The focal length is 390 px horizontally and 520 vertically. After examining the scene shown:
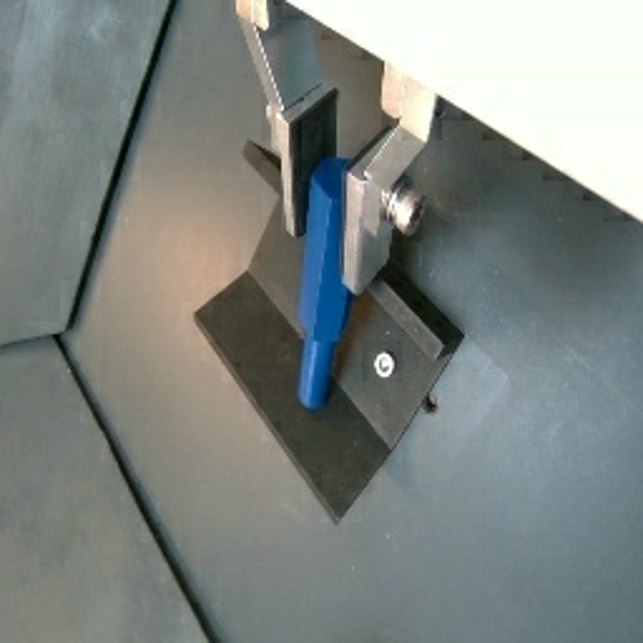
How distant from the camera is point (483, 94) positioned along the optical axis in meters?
0.062

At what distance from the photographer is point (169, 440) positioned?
0.299 m

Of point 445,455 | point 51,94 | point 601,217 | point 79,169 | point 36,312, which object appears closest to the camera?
point 601,217

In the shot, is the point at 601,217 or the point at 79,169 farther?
the point at 79,169

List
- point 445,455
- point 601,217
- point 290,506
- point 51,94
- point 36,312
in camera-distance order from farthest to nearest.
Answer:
point 36,312 > point 51,94 > point 290,506 > point 445,455 > point 601,217

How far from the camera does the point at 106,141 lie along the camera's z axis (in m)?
0.304

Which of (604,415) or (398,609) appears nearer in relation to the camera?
(604,415)

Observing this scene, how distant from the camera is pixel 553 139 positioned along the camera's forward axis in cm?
5.7

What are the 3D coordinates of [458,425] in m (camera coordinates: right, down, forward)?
(0.071, 0.039, 0.194)

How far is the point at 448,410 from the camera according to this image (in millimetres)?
196

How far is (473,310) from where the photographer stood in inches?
7.44

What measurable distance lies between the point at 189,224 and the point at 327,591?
0.205 metres

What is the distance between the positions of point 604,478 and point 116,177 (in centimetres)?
35.8

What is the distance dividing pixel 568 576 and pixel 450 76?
0.181 meters

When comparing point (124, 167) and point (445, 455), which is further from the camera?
point (124, 167)

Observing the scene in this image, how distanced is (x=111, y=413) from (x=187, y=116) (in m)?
0.196

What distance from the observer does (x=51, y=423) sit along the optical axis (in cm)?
33.3

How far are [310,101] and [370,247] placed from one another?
0.041 m

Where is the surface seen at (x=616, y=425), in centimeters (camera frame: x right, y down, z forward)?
(12.6, 3.3, 16.2)

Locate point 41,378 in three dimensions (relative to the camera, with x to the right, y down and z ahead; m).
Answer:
(-0.245, 0.038, 0.349)

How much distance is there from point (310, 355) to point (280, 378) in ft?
0.105

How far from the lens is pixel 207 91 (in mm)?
271

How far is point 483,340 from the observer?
18.7 cm
